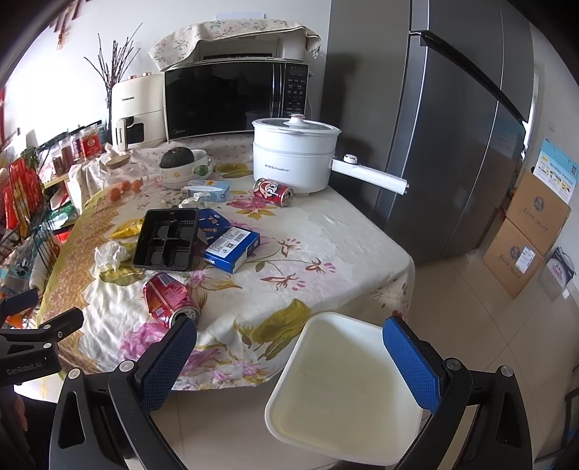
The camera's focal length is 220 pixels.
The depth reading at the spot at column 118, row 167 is 442 mm.
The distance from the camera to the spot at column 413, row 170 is 491 mm.
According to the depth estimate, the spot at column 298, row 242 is 416 mm from the camera.
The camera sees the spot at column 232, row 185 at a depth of 583 mm.
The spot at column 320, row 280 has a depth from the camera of 346 mm.
